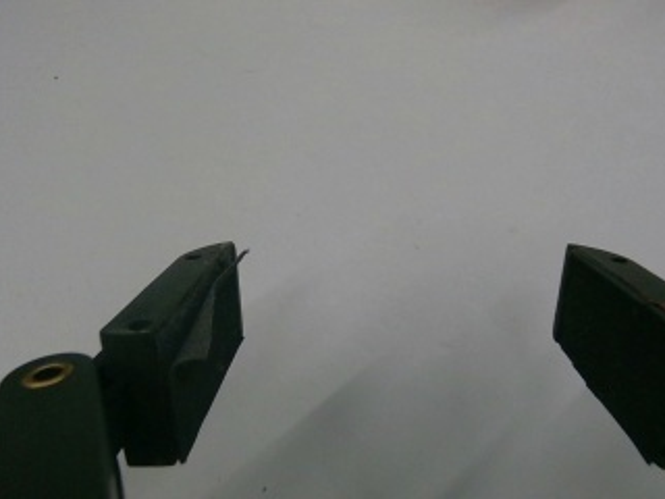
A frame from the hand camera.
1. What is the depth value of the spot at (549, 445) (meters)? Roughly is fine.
Maybe 0.11 m.
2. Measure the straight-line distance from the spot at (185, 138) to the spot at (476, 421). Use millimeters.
Approximately 160 mm.
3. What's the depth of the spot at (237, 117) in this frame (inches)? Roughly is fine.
Its depth is about 8 in.
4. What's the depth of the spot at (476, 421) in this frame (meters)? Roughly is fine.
Estimated at 0.12 m.
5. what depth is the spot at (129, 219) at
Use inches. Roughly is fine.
About 7 in.
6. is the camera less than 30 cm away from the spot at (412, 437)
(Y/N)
Y
